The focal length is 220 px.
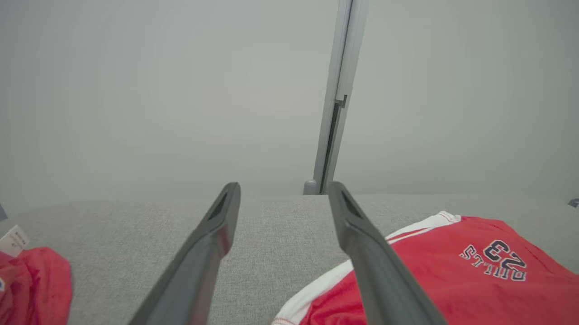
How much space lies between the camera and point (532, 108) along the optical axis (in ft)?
2.153

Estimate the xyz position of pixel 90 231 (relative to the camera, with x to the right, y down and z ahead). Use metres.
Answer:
(-0.245, 0.072, 0.265)

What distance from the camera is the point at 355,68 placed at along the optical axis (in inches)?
22.08

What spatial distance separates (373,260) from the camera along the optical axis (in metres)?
0.067

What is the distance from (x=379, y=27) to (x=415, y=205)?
43.3cm

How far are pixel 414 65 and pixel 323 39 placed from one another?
25.1cm

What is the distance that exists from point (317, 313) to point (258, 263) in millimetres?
90

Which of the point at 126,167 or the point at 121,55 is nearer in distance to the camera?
the point at 121,55

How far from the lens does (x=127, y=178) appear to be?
62.6 centimetres

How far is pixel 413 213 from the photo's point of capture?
1.134ft

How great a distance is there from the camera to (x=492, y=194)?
458mm

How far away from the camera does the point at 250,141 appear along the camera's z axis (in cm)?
62.4

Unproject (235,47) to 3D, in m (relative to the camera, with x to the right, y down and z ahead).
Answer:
(-0.126, -0.298, 0.517)

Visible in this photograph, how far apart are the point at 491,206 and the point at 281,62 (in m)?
0.539

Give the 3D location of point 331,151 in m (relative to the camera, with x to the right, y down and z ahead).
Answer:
(0.128, -0.064, 0.667)

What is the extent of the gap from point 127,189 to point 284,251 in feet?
2.004

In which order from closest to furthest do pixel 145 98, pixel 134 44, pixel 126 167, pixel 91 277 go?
pixel 91 277 → pixel 134 44 → pixel 145 98 → pixel 126 167

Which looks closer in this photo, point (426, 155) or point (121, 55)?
point (121, 55)

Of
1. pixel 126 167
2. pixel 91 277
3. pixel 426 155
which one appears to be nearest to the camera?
pixel 91 277

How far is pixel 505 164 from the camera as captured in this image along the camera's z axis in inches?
29.28

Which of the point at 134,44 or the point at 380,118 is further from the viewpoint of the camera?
the point at 380,118

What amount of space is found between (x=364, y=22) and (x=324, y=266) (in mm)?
555

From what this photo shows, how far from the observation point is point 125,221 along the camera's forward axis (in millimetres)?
287
